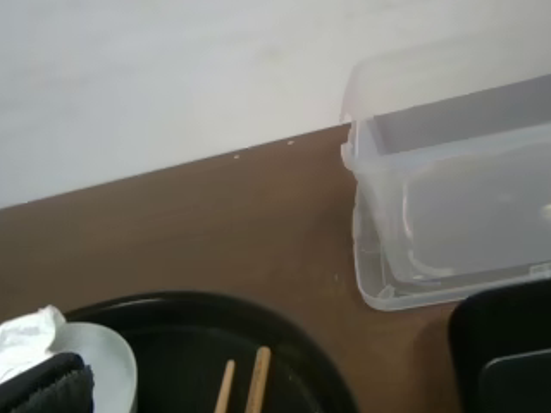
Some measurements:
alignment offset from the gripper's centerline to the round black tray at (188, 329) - left 11.3 cm / down 17.9 cm
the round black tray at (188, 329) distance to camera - 37.9 cm
